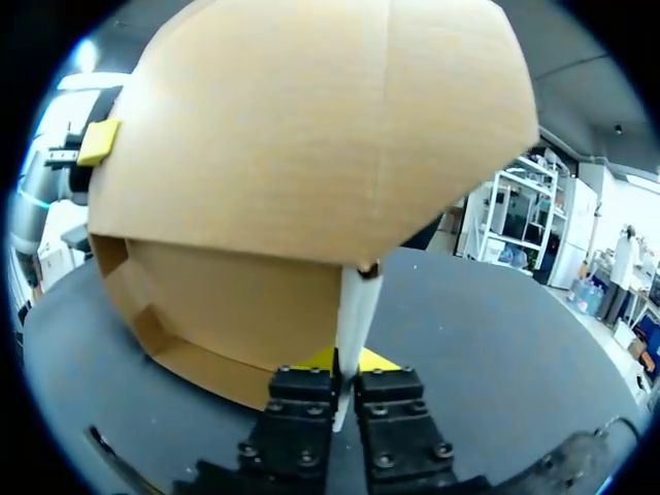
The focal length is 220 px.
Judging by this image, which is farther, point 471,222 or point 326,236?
point 471,222

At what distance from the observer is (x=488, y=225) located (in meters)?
2.33

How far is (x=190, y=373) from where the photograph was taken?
0.13 m

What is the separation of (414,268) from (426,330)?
20.4 cm

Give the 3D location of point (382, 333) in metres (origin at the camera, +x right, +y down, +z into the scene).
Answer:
(0.041, 0.076, 0.230)

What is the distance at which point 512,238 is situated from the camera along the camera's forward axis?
229.5cm

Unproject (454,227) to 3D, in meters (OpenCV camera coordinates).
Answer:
(1.967, -0.683, 3.519)

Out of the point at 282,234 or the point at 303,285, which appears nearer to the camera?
the point at 282,234

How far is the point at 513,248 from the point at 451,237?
127.2cm

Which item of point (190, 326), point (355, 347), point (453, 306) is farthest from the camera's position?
point (453, 306)

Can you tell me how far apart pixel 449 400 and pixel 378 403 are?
12.9 cm

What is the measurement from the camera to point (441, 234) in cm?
373.2

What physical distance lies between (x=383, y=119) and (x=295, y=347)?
0.13m

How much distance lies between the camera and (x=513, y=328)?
0.791 feet

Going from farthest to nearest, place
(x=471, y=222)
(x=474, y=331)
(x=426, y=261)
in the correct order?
1. (x=471, y=222)
2. (x=426, y=261)
3. (x=474, y=331)

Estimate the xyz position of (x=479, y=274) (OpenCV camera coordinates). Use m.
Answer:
(0.307, 0.022, 0.430)

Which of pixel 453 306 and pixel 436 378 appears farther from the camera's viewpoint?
pixel 453 306

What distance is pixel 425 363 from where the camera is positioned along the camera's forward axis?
0.19 meters

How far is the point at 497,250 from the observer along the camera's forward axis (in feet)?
7.85

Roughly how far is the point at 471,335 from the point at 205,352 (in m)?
0.29

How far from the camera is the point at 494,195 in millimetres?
2147

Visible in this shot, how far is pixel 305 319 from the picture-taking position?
118 mm

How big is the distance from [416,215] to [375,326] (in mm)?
214
